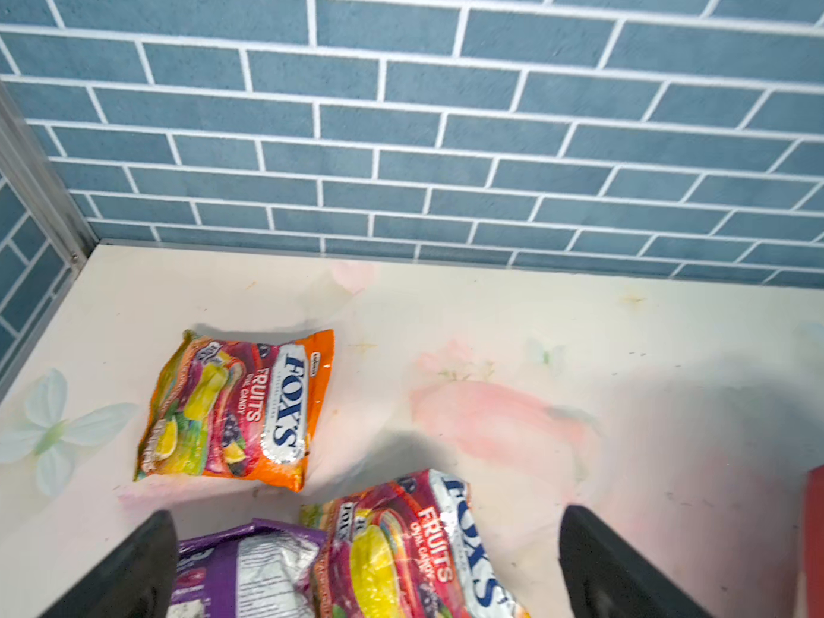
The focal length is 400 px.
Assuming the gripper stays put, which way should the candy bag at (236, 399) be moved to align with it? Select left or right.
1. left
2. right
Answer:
2. right
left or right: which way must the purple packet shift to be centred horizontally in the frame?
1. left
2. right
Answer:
2. right
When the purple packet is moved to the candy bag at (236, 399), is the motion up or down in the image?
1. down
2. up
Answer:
2. up
